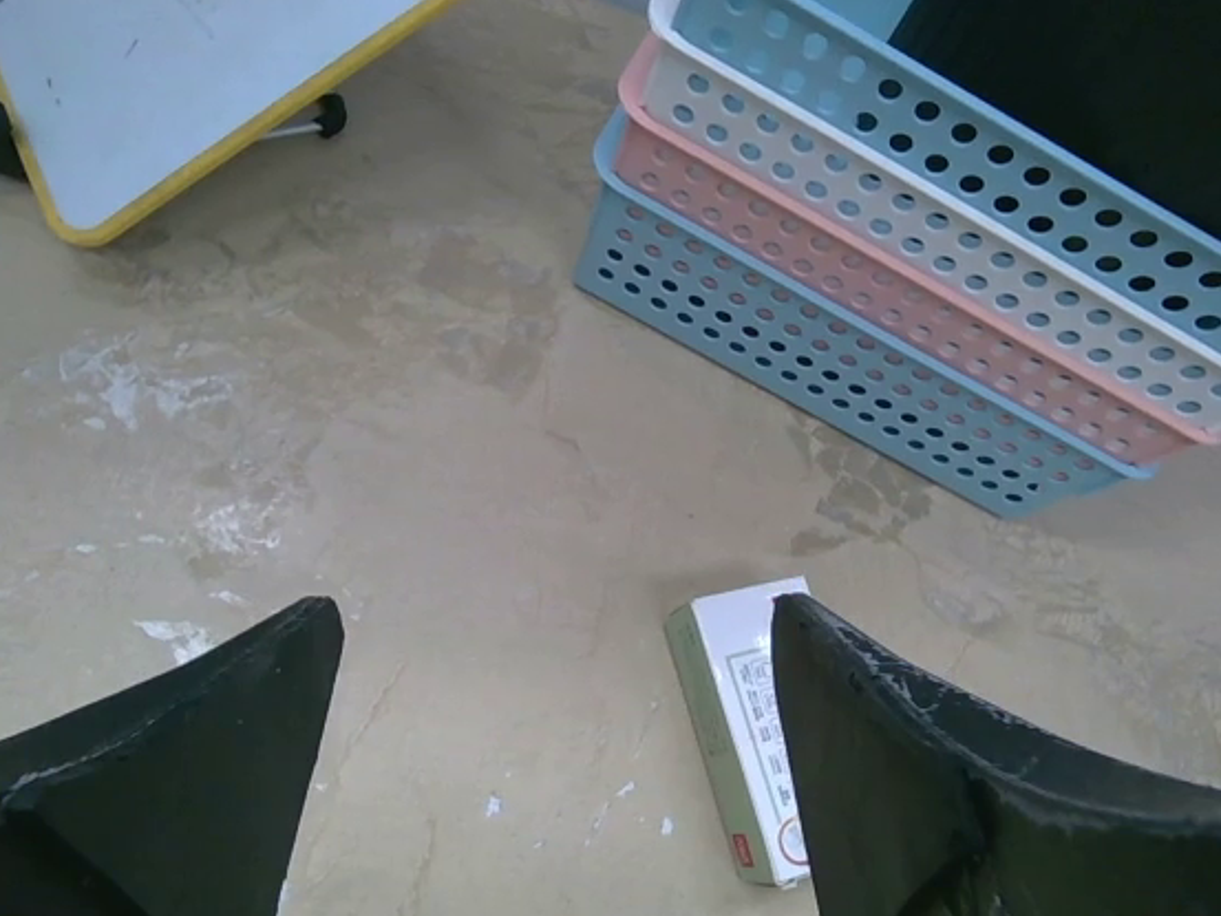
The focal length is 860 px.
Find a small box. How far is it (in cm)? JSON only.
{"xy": [718, 634], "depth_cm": 34.7}
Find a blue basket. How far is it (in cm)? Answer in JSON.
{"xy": [650, 263], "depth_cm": 39.0}
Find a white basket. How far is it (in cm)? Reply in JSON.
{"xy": [701, 98], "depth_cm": 30.7}
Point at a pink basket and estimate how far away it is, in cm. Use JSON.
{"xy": [661, 164], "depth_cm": 33.7}
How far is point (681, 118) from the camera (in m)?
0.319
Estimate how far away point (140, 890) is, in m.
0.082
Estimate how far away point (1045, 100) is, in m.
0.290
